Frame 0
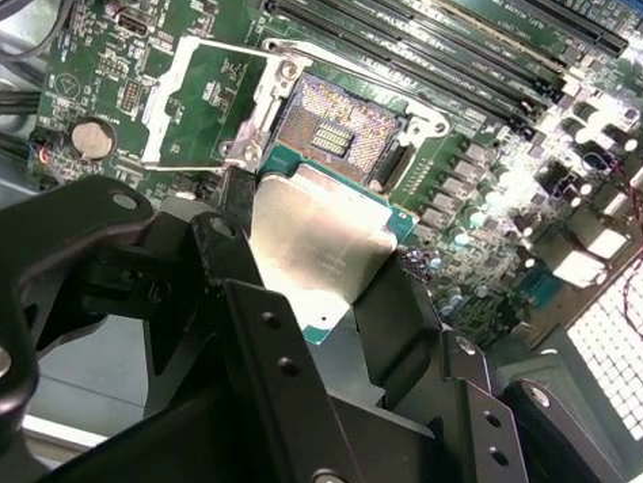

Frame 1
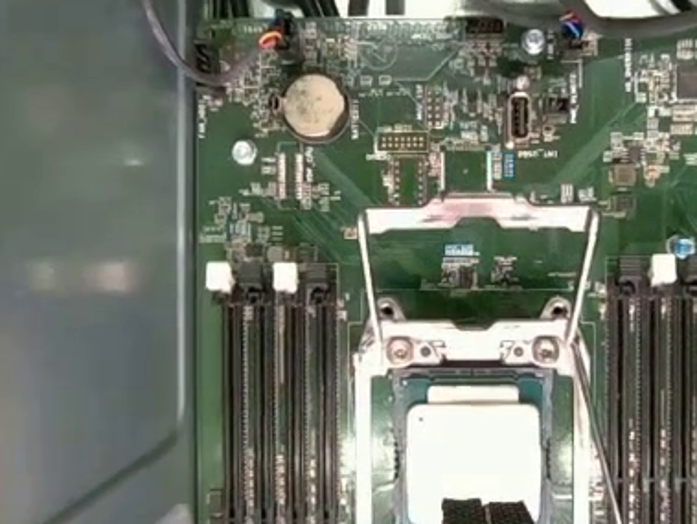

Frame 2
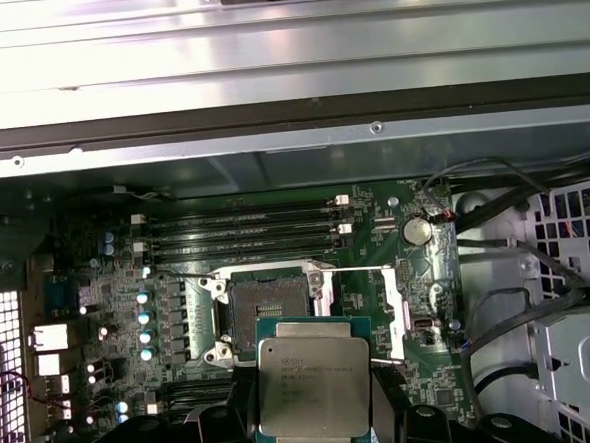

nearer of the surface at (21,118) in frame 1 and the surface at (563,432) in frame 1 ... the surface at (21,118) in frame 1
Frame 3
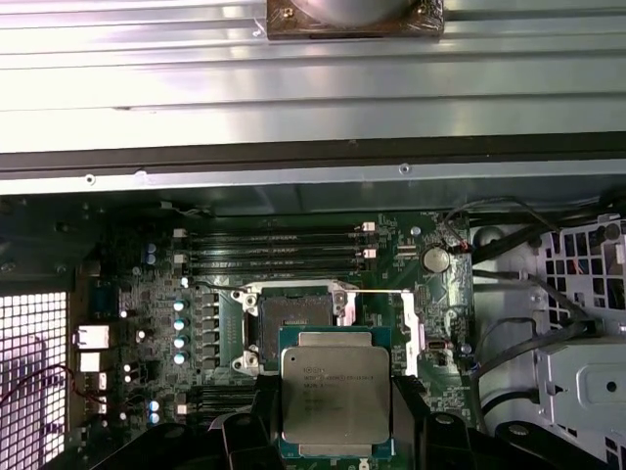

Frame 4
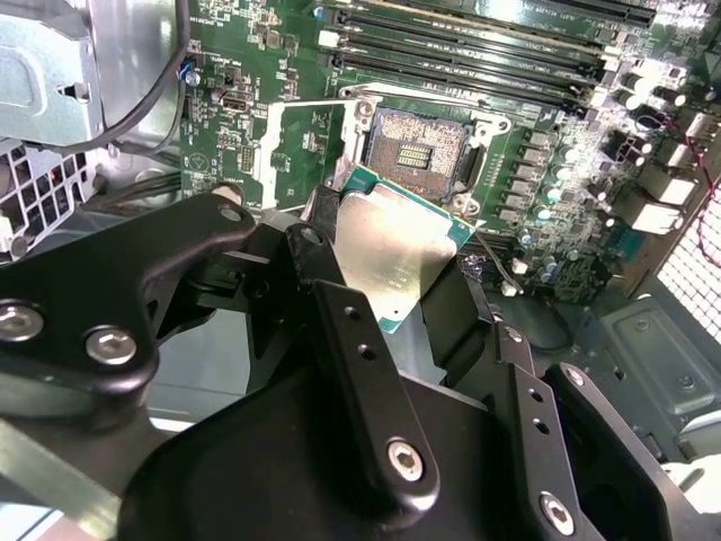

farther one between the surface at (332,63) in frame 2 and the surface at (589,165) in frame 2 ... the surface at (332,63) in frame 2
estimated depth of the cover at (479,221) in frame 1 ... 23.3 centimeters
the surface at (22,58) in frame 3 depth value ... 34.8 centimeters
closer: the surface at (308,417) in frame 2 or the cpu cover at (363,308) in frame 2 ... the surface at (308,417) in frame 2
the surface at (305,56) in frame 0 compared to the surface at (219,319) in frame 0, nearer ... the surface at (219,319) in frame 0
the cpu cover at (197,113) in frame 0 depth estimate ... 27.1 centimeters
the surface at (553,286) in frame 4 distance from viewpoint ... 33.1 centimeters
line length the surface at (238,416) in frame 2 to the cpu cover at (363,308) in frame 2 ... 20.0 centimeters
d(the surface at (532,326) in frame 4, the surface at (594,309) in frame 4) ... 5.8 centimeters
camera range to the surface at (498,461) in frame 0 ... 8.9 centimeters
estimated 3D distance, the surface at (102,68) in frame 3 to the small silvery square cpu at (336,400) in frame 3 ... 35.7 centimeters
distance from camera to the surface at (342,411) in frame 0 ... 8.8 centimeters
